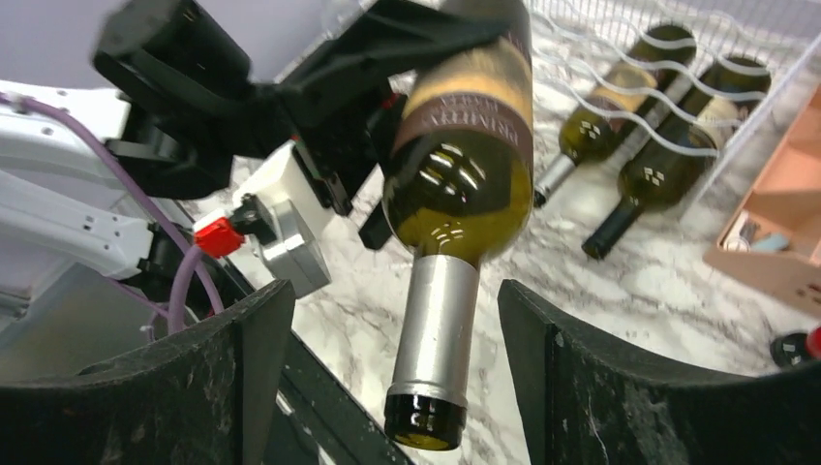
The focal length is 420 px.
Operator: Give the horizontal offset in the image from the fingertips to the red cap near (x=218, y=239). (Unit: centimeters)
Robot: About 8.8 cm to the left, I think.
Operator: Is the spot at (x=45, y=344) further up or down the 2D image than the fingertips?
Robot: The spot at (x=45, y=344) is further down in the 2D image.
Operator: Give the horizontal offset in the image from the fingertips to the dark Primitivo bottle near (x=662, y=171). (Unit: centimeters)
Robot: About 27.9 cm to the right, I think.
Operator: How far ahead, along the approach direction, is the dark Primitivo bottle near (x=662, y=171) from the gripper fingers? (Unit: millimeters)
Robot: Approximately 265 mm.
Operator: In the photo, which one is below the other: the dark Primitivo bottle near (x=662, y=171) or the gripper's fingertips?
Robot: In the photo, the gripper's fingertips are below the dark Primitivo bottle near (x=662, y=171).
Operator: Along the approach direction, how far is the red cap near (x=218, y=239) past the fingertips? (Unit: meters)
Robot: Approx. 0.047 m.
